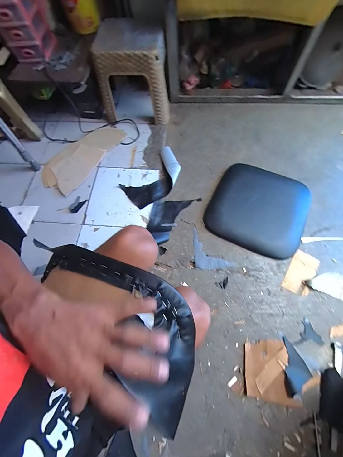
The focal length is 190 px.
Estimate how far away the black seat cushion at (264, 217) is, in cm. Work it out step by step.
Opposite edges: (212, 194), (304, 227)
True size ≈ 39.5 cm
Size in the image = √((304 − 212)² + (227 − 194)²) = 98 px
Depth = focal length × true size / size in the image = 190 × 39.5 / 98 = 76.6 cm
